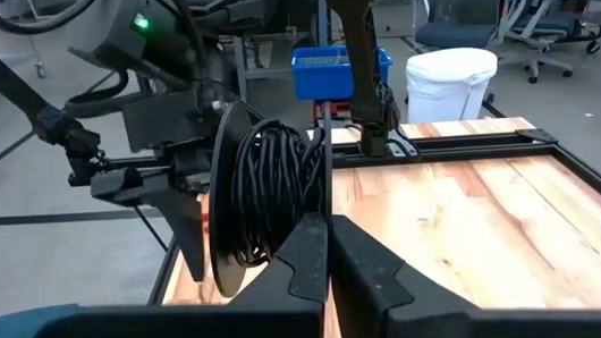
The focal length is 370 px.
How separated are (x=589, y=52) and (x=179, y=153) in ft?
15.81

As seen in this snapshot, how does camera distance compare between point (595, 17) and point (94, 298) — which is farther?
point (595, 17)

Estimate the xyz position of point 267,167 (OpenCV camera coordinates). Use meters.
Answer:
(-0.012, -0.001, 0.132)

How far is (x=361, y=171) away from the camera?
747 mm

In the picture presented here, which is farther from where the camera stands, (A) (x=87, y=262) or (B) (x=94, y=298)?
(A) (x=87, y=262)

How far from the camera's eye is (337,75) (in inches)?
83.26

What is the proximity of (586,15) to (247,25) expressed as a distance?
4.27m

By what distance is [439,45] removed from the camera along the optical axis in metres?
2.63

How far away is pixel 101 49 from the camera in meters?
0.23

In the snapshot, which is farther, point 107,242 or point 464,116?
point 464,116

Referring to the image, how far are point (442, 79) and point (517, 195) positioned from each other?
1225 mm

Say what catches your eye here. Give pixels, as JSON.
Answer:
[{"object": "dark round disc", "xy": [221, 204]}]

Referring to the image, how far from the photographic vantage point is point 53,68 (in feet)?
13.54

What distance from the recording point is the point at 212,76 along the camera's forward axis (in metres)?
0.29

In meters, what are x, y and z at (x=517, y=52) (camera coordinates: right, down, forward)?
(2.075, -1.112, 3.514)

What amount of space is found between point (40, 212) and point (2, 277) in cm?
46.2

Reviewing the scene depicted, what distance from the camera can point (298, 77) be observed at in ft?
7.03

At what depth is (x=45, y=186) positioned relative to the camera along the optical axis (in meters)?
2.17
